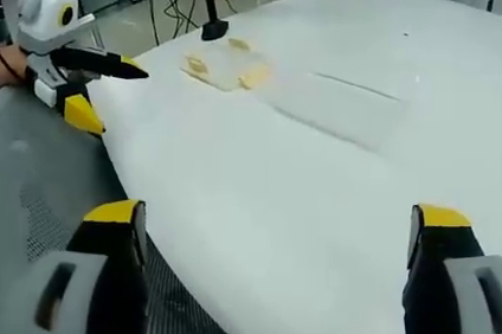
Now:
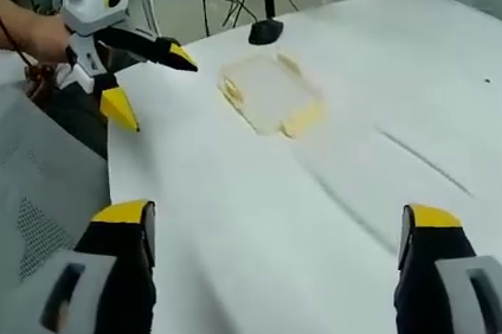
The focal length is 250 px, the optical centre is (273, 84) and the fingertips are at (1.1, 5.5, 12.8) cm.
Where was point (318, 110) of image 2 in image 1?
[269, 69]
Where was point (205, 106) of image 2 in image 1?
[171, 84]
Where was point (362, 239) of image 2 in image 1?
[322, 138]
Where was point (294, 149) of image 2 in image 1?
[255, 94]
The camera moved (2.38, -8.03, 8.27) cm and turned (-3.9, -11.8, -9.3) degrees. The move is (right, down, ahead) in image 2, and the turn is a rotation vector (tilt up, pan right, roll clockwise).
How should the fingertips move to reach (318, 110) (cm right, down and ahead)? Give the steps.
In image 1: (269, 69)
Lens distortion: small
Corrected for the turn = (269, 69) rotated by (3.9, 11.8, 9.3) degrees = (325, 55)
Disparity in y = 55 - 110 = -55 px
Pixels from centre = 55 - 84 = -29 px
Depth = (focal length * move down - pixels from centre * move ahead) / disparity = (250 * (-8.03) - (-29) * 8.27) / (-55) = (-2007.5 - (-239.83)) / (-55) = -1767.67 / (-55) = 32.1 cm
Right of the camera = (x - centre x) * depth / focal length = (318 - 273) * 32.1 / 250 = 5.8 cm
Down from the camera = (y - centre y) * depth / focal length = (110 - 84) * 32.1 / 250 = 3.3 cm
Offset = (right, down, depth) - fingertips = (5.8, 3.3, 32.1) - (1.1, 5.5, 12.8) = (4.7, -2.2, 19.3) cm
Between the fingers? no
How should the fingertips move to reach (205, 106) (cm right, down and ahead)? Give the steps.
In image 1: (171, 84)
Lens distortion: small
Corrected for the turn = (171, 84) rotated by (3.9, 11.8, 9.3) degrees = (229, 56)
Disparity in y = 56 - 106 = -50 px
Pixels from centre = 56 - 84 = -28 px
Depth = (focal length * move down - pixels from centre * move ahead) / disparity = (250 * (-8.03) - (-28) * 8.27) / (-50) = (-2007.5 - (-231.56)) / (-50) = -1775.94 / (-50) = 35.5 cm
Right of the camera ~ -10.0 cm
Down from the camera ~ 3.2 cm
Offset = (right, down, depth) - fingertips = (-10.0, 3.2, 35.5) - (1.1, 5.5, 12.8) = (-11.1, -2.3, 22.7) cm
Between the fingers? no
